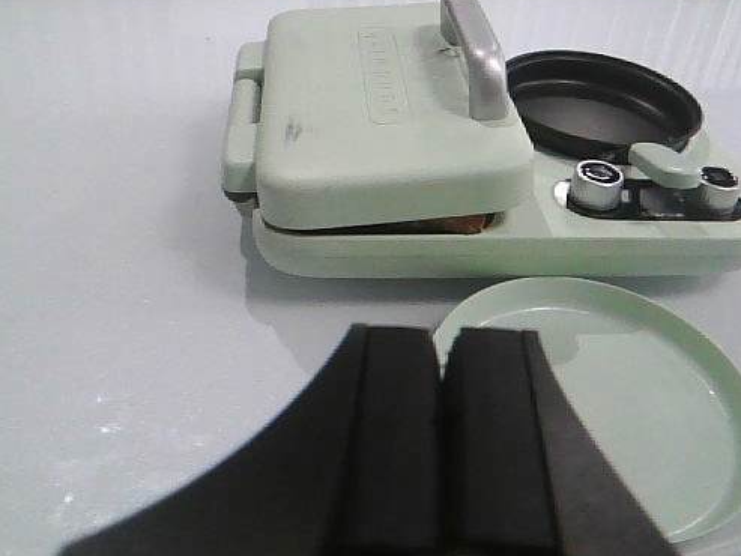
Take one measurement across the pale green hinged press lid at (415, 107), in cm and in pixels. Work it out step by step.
Real size ≈ 15.5 cm
Edges: (257, 123), (510, 99)
Apparent size = √((510 − 257)² + (123 − 99)²) = 254 px
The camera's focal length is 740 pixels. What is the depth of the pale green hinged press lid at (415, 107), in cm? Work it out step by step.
Depth = focal length × real size ÷ apparent size = 740 × 15.5 ÷ 254 = 45.2 cm
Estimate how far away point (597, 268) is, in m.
0.466
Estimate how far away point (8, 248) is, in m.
0.471
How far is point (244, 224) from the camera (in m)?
0.518
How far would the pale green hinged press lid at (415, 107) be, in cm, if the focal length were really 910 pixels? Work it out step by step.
Depth = focal length × real size ÷ apparent size = 910 × 15.5 ÷ 254 = 55.5 cm
